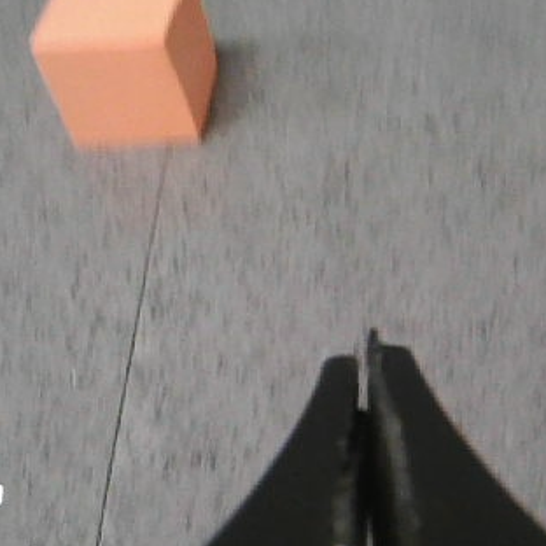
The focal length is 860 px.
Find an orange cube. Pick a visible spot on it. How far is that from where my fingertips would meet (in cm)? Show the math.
Where the fingertips would meet: pixel (375, 417), depth ~ 11.7 cm
Orange cube: pixel (123, 48), depth ~ 36.6 cm
Forward = object depth - fingertip depth = 36.6 - 11.7 = 24.9 cm
Right of the fingertips ~ -10.0 cm
Down from the fingertips ~ -8.8 cm
Distance = sqrt(forward**2 + right**2 + down**2) = sqrt(24.9**2 + (-10.0)**2 + (-8.8)**2) = 28.2 cm
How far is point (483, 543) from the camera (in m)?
0.07
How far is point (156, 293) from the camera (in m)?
0.34
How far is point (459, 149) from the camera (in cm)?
38.4
